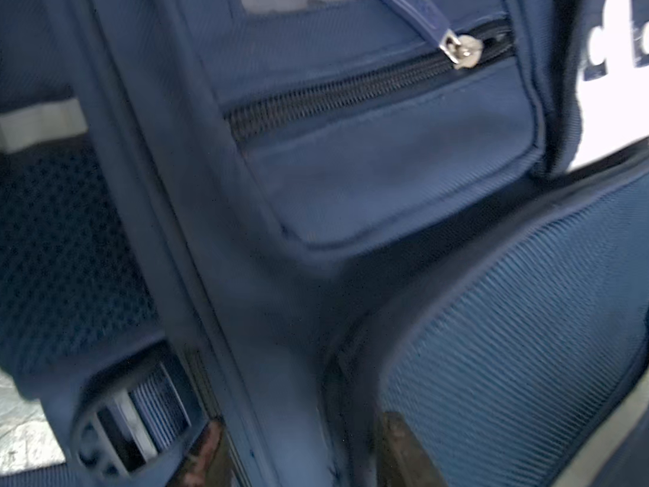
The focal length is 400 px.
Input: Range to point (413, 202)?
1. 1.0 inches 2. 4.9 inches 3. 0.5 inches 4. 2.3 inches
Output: 2
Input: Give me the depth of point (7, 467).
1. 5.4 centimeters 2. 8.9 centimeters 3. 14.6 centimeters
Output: 3
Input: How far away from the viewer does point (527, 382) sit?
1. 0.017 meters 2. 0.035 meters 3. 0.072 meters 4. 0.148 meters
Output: 4
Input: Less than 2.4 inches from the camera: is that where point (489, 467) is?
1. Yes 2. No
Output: 2
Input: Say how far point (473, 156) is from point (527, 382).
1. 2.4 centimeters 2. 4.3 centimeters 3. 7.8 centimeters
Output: 3
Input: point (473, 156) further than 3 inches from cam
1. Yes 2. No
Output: 1
